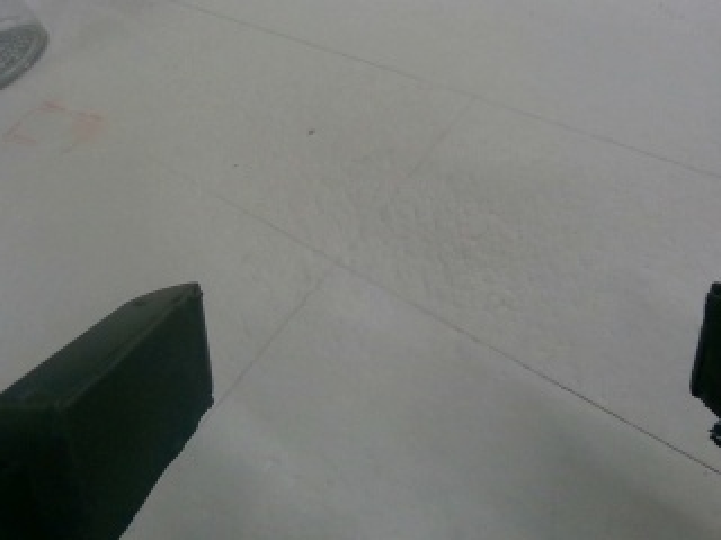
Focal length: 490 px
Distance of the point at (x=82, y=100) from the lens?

About 255 millimetres.

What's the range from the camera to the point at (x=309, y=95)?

About 224 millimetres.

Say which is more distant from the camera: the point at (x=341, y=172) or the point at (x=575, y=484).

The point at (x=341, y=172).

